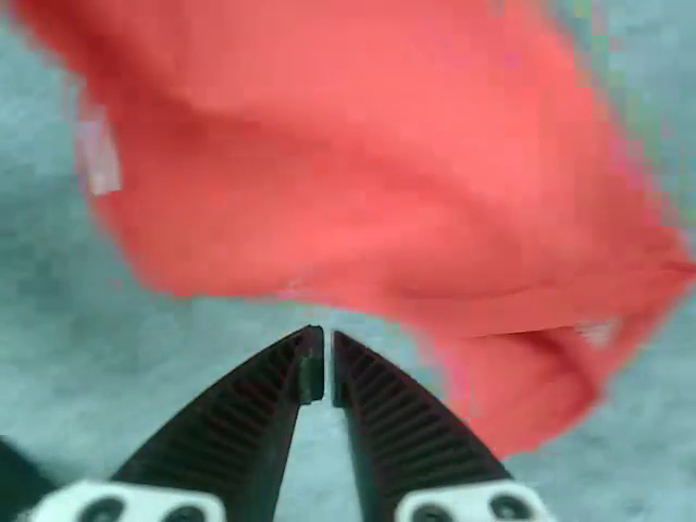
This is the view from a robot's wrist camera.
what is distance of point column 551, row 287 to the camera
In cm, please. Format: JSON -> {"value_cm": 18}
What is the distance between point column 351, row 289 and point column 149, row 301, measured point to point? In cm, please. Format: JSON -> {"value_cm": 8}
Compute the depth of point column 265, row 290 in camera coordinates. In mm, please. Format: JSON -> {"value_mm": 185}
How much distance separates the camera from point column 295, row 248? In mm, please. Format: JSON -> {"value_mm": 175}
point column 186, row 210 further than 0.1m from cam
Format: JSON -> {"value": true}
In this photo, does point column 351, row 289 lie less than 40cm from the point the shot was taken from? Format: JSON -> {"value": true}
